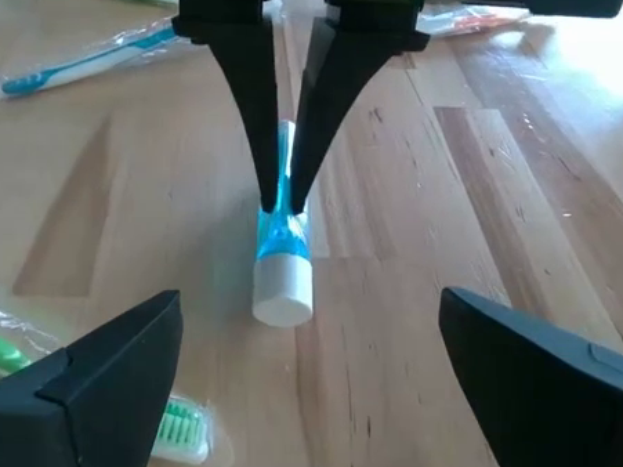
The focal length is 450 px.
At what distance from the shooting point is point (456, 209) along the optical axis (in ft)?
0.765

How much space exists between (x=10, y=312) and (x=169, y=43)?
0.194m

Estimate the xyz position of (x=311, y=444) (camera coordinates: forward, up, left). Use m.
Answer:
(0.155, -0.072, 0.000)

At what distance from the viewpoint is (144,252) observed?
0.191 meters

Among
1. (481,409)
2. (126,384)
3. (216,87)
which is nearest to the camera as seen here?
(126,384)

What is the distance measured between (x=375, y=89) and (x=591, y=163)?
13.3cm

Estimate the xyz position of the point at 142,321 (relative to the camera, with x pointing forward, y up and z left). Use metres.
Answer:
(0.082, -0.017, 0.032)

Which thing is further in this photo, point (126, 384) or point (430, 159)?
point (430, 159)

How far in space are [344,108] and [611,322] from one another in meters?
0.150

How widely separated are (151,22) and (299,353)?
0.822 ft

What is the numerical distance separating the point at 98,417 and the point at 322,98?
0.130 metres

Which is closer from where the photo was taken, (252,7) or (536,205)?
(252,7)

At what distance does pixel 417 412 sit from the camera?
16.7 centimetres

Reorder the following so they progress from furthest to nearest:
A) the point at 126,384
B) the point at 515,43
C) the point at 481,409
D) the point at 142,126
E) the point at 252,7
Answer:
the point at 515,43 > the point at 142,126 > the point at 252,7 > the point at 481,409 > the point at 126,384

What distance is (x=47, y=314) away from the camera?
0.549 ft

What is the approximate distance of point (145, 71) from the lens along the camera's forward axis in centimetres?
26.6

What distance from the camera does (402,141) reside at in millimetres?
258

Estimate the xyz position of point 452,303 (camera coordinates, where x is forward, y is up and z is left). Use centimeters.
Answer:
(10.3, -1.6, -3.1)

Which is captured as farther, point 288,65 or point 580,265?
point 288,65

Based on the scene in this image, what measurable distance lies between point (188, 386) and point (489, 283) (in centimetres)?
13.7

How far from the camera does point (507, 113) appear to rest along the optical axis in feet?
0.943

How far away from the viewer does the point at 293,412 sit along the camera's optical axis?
160 mm

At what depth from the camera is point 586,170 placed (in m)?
0.264
